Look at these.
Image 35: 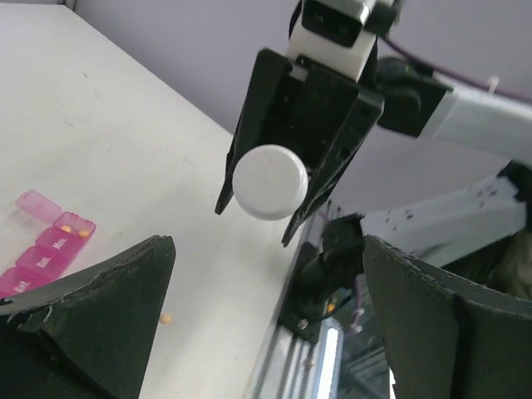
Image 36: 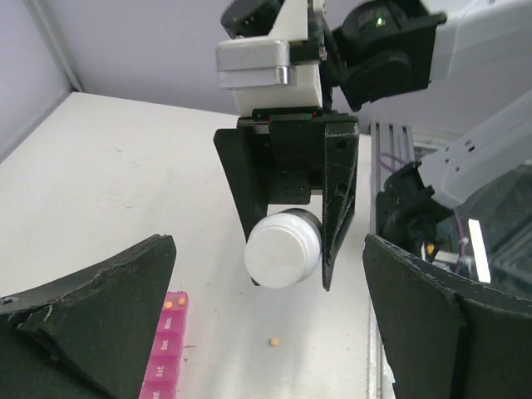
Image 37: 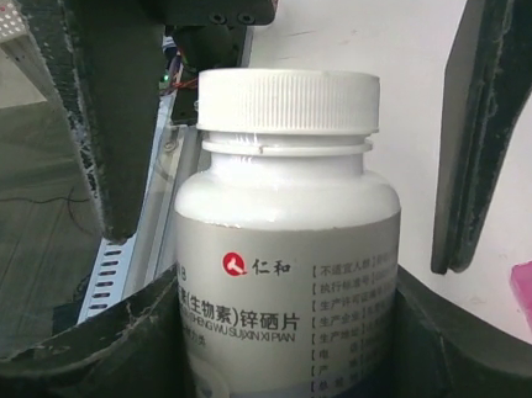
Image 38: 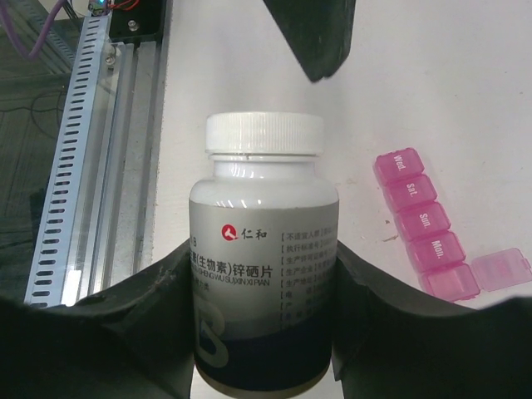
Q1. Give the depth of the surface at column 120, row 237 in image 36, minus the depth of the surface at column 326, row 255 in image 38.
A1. 425 millimetres

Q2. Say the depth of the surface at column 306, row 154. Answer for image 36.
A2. roughly 243 millimetres

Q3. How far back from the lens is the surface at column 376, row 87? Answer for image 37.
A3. roughly 98 millimetres

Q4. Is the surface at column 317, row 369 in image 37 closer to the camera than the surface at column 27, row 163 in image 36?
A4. yes

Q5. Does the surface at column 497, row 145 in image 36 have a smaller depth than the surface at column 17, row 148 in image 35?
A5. yes

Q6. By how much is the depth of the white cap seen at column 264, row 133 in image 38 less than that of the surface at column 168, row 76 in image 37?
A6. 490 millimetres

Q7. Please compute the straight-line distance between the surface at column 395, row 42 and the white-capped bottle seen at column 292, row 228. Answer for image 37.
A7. roughly 480 millimetres

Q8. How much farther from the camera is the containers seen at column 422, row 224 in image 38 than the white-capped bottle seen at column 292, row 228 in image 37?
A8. 196 millimetres

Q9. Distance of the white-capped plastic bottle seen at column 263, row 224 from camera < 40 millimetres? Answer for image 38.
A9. no

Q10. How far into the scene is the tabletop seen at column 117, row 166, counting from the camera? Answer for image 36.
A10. roughly 621 millimetres

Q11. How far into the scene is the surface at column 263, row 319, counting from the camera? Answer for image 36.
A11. roughly 453 millimetres

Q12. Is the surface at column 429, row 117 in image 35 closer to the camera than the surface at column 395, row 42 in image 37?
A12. yes

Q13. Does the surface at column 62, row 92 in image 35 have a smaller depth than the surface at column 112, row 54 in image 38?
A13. no

